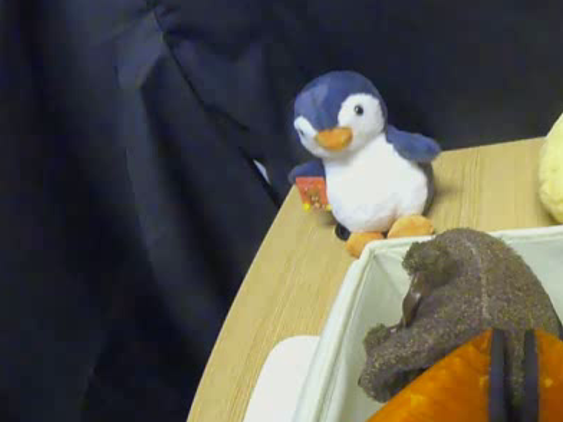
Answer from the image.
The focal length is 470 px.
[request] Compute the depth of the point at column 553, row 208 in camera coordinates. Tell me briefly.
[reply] It's roughly 389 millimetres from the lens.
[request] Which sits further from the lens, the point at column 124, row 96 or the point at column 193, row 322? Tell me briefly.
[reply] That would be the point at column 193, row 322.
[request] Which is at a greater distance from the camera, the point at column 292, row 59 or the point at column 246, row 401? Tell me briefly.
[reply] The point at column 292, row 59, it's more distant.
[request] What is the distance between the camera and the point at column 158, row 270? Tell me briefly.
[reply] Around 901 millimetres.
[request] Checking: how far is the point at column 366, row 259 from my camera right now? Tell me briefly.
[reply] The camera is 315 millimetres from the point at column 366, row 259.
